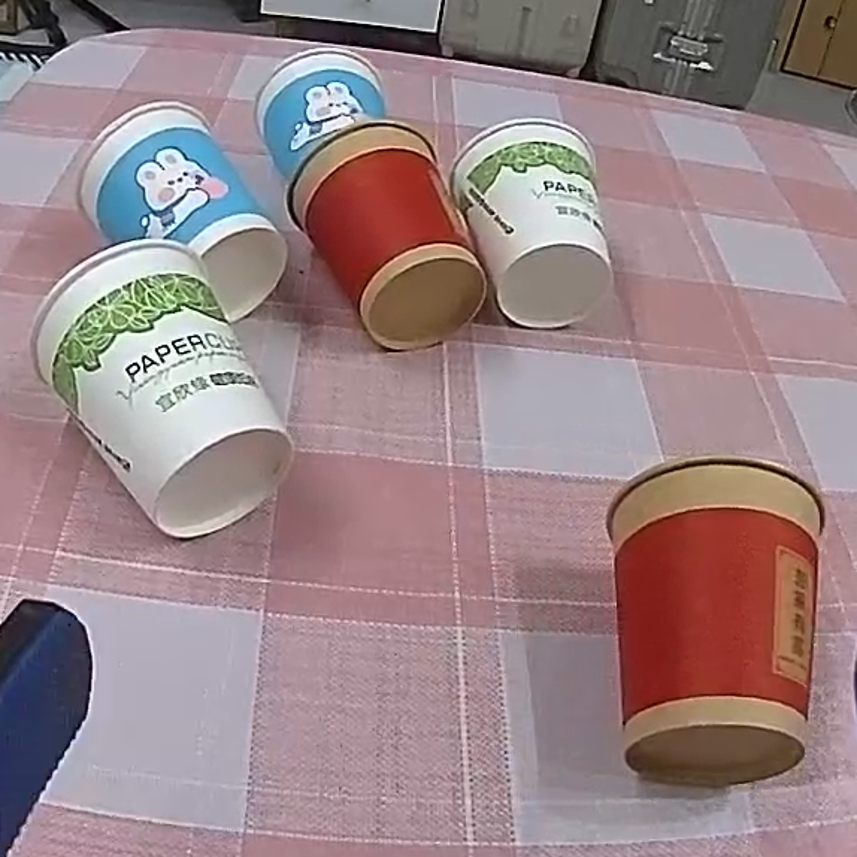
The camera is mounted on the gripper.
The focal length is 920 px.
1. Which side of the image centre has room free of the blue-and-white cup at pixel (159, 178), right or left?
right
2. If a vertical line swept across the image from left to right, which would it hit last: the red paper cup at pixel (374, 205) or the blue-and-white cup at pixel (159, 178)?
the red paper cup
